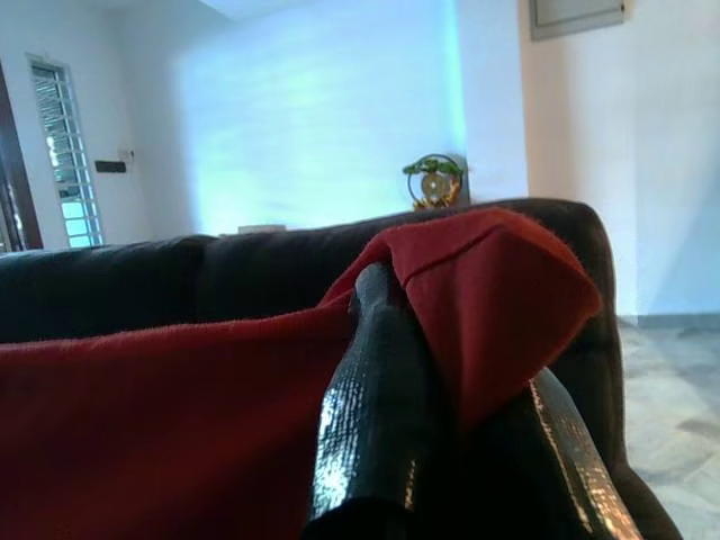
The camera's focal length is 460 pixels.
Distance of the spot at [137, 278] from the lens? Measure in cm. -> 85.5 centimetres
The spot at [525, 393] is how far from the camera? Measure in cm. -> 6.4 centimetres
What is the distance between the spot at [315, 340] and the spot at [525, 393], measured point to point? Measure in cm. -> 4.5 centimetres
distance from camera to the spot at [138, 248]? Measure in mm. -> 900 millimetres
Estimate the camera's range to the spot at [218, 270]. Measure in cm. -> 81.2 centimetres
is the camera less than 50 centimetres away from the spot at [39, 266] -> no
